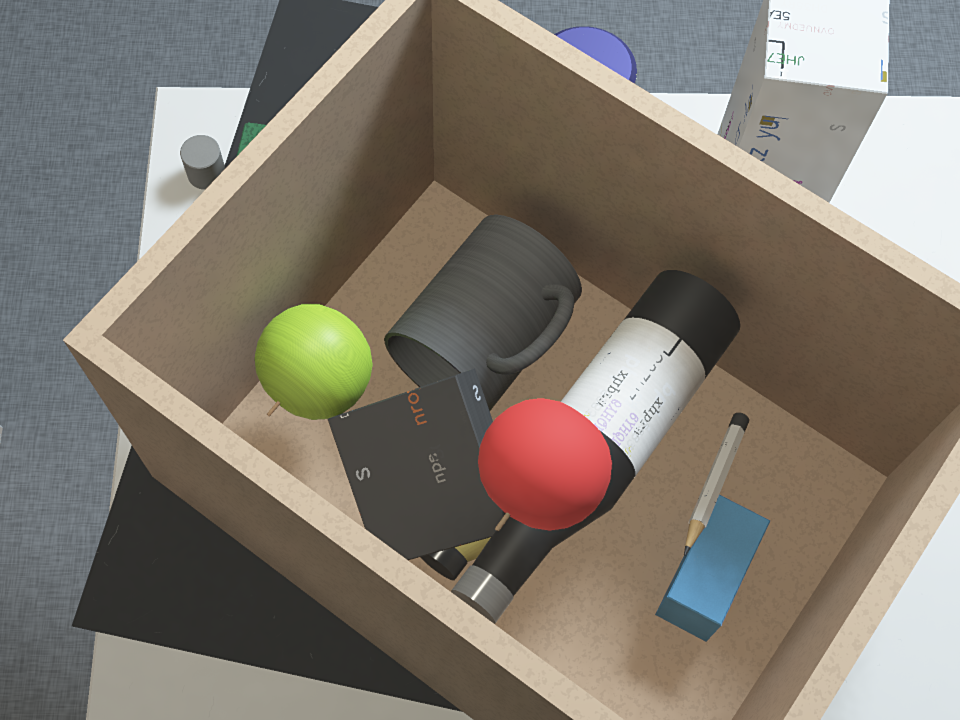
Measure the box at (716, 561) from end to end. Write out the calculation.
True size ~ 8.4 cm
Endpoints: (683, 629), (744, 507)
Size in pixels = sqrt((744 - 683)**2 + (629 - 507)**2) = 136 px
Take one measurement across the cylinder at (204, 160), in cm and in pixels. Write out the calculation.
True size ~ 2.7 cm
Endpoints: (184, 167), (221, 155)
Size in pixels = sqrt((221 - 184)**2 + (167 - 155)**2) = 39 px
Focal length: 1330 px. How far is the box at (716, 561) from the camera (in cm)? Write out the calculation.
Depth = focal length * true size / size in pixels = 1330 * 8.4 / 136 = 82.1 cm
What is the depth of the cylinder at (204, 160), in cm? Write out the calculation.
Depth = focal length * true size / size in pixels = 1330 * 2.7 / 39 = 92.1 cm
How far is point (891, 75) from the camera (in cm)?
193.3
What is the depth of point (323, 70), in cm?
72.9
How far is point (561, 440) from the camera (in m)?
0.648
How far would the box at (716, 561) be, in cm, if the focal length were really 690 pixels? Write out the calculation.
Depth = focal length * true size / size in pixels = 690 * 8.4 / 136 = 42.6 cm
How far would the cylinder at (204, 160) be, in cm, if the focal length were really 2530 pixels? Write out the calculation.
Depth = focal length * true size / size in pixels = 2530 * 2.7 / 39 = 175.2 cm
